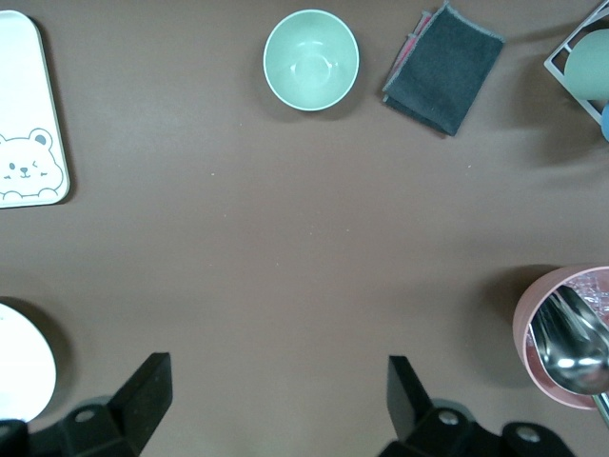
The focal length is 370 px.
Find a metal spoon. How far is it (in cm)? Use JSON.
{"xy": [569, 333], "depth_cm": 49.0}
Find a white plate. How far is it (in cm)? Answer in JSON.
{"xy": [32, 159], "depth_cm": 54.5}
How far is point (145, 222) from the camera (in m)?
0.56
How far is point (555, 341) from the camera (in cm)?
49.6
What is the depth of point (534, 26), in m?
0.48
